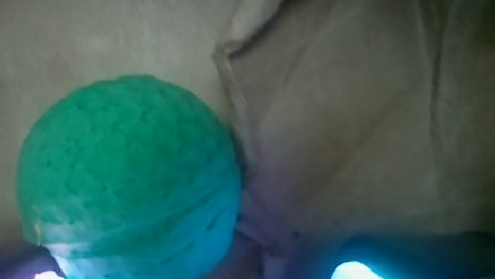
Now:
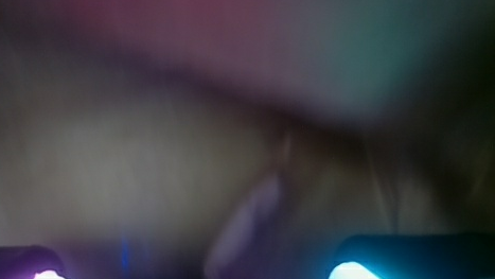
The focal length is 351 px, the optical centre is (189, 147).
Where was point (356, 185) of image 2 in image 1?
out of view
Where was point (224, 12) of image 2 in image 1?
out of view
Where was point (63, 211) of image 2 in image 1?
[34, 5]
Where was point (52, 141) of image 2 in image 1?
out of view
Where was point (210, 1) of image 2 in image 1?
out of view
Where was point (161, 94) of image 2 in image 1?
out of view
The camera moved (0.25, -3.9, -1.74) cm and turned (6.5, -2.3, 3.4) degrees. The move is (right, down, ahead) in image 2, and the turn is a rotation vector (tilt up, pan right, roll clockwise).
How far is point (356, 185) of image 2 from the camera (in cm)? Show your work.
Same point in image 1: out of view, so can't triangulate
Depth by eye: about 9.5 cm
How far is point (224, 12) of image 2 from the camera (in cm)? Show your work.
Same point in image 1: out of view, so can't triangulate
Depth by eye: about 9.8 cm
